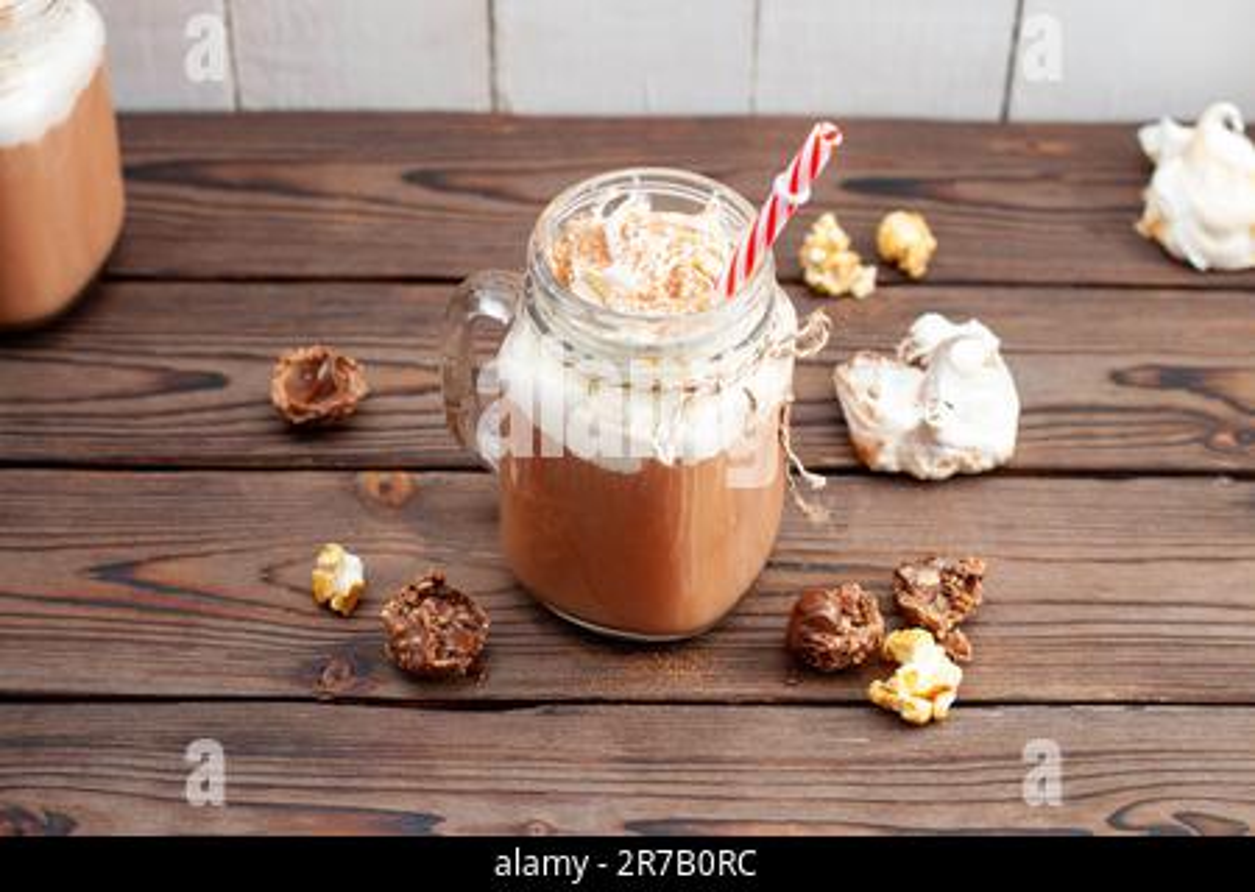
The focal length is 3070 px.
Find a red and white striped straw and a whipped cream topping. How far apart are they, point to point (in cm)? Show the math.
Red and white striped straw: at (782, 204), depth ≈ 82.7 cm
Whipped cream topping: at (637, 400), depth ≈ 84.5 cm
Gap in the image plane ≈ 6.5 cm
Depth gap = 84.5 - 82.7 = 1.8 cm
Straight-line distance = √(gap in the image plane² + depth gap²) = √(6.5² + 1.8²) = 6.7 cm
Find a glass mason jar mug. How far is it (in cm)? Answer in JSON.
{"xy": [628, 427], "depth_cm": 84.4}
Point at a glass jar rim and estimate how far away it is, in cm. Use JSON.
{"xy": [653, 188], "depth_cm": 89.9}
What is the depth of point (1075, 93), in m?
1.14
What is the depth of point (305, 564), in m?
0.92
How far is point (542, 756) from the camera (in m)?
0.86
